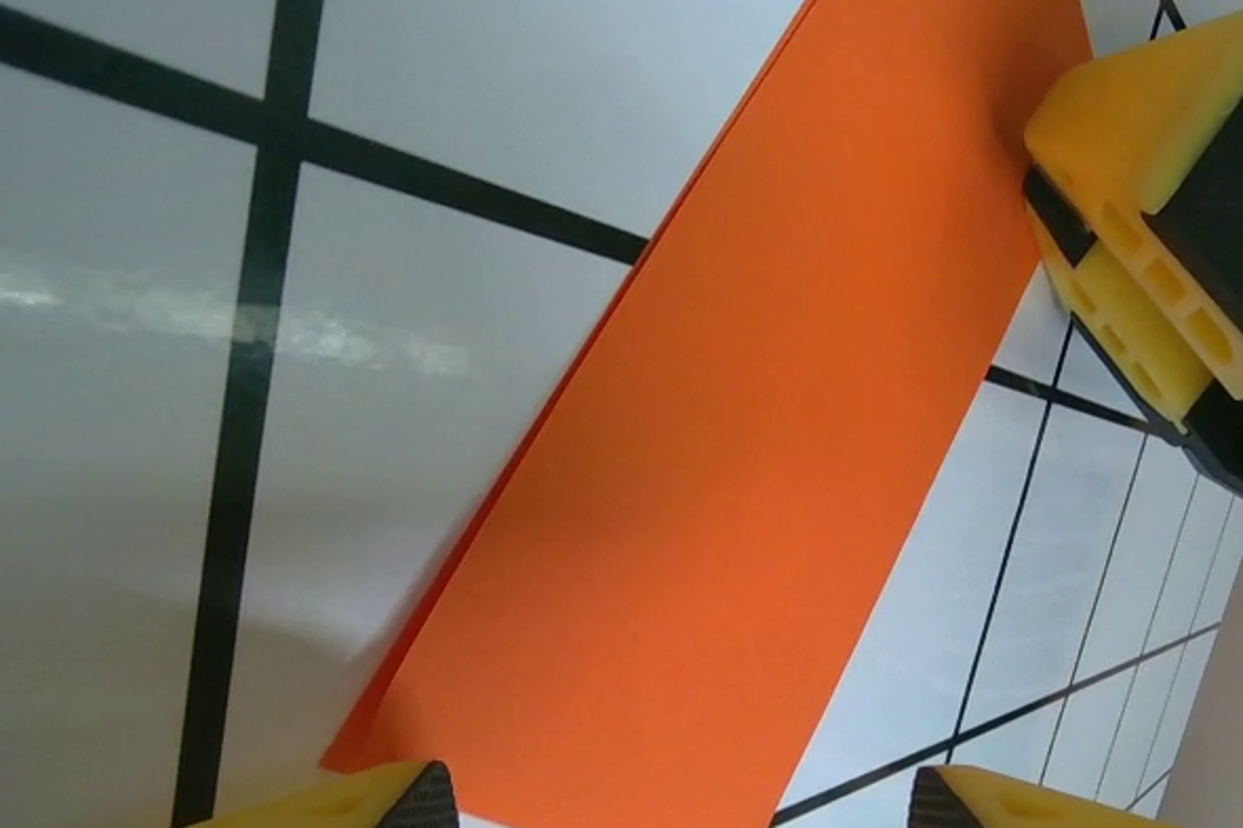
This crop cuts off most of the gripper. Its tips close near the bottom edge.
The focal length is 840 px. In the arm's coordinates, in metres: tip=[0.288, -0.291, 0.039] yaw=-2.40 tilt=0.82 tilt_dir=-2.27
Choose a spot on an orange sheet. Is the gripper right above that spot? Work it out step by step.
Orange sheet: at (620, 662)
Spot straight below the gripper: (521, 696)
Gap right in the image ≈ 0.018 m
Gap up in the image ≈ -0.003 m
Image right, in the arm's axes = (cos(yaw), sin(yaw)) = (cos(-2.40), sin(-2.40)) = (-0.737, -0.675)
Image up, in the arm's axes = (-sin(yaw), cos(yaw)) = (0.675, -0.737)
Move = gap right × image right + gap up × image up = 0.018 × (-0.737, -0.675) + (-0.003) × (0.675, -0.737) = (-0.015, -0.010) m
Target = tip + move = (0.288, -0.291) + (-0.015, -0.010) = (0.273, -0.301) m
Distance to move = √((-0.015)² + (-0.010)²) = 0.018 m
Lined up (within 0.02 m)? 0.018 < 0.02, so yes
